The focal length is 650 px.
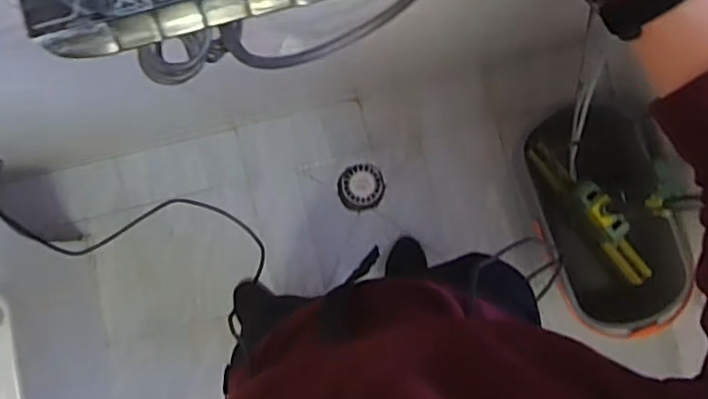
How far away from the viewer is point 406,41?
4.602 feet

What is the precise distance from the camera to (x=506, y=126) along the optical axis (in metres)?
1.43

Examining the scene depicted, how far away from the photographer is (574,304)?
1.27 metres

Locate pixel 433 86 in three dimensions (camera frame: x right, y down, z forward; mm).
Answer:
(175, -248, 1433)

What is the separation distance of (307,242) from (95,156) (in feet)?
1.68

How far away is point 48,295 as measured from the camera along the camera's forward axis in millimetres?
1299

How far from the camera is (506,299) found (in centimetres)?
66.5

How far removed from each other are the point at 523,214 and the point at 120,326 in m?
0.93

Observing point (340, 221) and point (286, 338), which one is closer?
point (286, 338)

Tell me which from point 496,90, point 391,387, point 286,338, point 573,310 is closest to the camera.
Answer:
point 391,387

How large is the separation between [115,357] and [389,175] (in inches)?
28.65

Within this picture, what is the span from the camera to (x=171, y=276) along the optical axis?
1488 millimetres

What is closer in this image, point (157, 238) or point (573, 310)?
point (573, 310)

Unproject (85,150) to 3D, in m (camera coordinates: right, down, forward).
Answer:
(-0.592, -0.108, 1.447)

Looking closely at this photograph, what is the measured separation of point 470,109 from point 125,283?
86.5cm

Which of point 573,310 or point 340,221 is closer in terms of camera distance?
point 573,310

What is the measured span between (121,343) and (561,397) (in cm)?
135.5

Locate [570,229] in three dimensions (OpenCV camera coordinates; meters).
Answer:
(0.467, 0.063, 1.397)

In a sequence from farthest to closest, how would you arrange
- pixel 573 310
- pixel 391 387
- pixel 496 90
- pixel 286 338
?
pixel 496 90, pixel 573 310, pixel 286 338, pixel 391 387

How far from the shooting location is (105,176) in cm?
148.7

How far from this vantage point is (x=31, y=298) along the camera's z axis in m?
1.25

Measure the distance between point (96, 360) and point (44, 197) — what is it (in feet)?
1.27

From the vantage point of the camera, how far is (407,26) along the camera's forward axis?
4.561 feet
